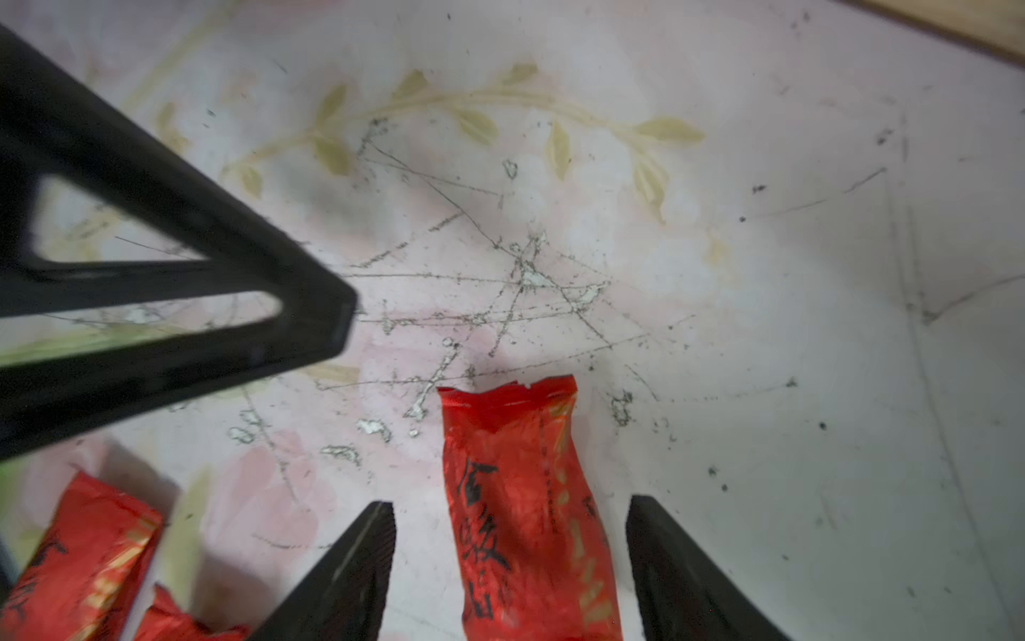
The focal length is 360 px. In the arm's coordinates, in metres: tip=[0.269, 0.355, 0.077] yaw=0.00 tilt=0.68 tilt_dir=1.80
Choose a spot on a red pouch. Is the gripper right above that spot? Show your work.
Red pouch: pixel (531, 544)
Where the gripper would land: (523, 490)
Error right in the image: about 0.003 m
Error up in the image: about -0.016 m
Image right, in the arm's axes = (cos(yaw), sin(yaw)) = (cos(0.00), sin(0.00)) = (1.000, 0.000)
Image up, in the arm's axes = (-sin(yaw), cos(yaw)) = (0.000, 1.000)
Move = error right * image right + error up * image up = 0.003 * (1.000, 0.000) + (-0.016) * (0.000, 1.000) = (0.003, -0.016) m
Goal = tip + move = (0.269, 0.355) + (0.003, -0.016) = (0.272, 0.339) m
Distance to move = sqrt(0.003^2 + (-0.016)^2) = 0.016 m
Lined up (within 0.02 m)? 0.016 < 0.02, so yes
